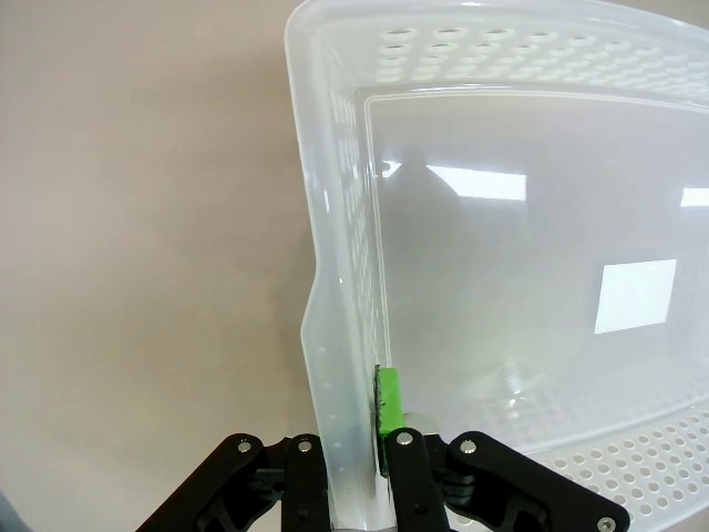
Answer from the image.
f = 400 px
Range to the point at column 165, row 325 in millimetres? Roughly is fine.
about 188 mm

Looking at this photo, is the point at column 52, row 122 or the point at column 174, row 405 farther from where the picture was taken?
the point at column 174, row 405

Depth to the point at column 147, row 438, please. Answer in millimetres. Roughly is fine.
about 216 mm

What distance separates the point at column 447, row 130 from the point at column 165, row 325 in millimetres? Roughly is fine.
about 160 mm

